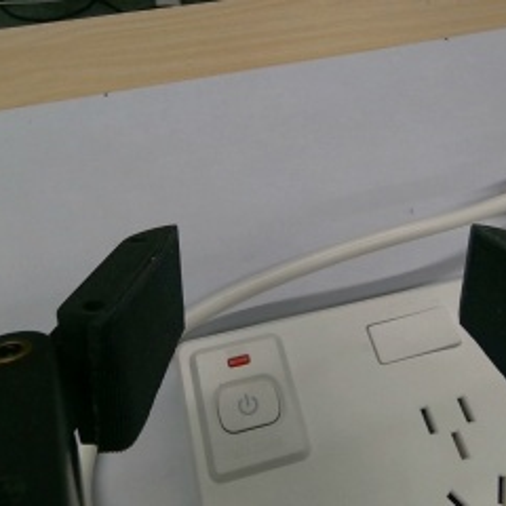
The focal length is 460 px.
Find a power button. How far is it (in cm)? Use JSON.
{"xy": [247, 395], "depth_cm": 13.7}
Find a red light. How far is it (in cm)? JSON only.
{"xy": [239, 361], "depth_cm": 14.2}
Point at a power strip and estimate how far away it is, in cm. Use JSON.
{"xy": [357, 407], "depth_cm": 13.9}
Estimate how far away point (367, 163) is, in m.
0.222
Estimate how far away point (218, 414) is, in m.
0.134
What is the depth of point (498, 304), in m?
0.091
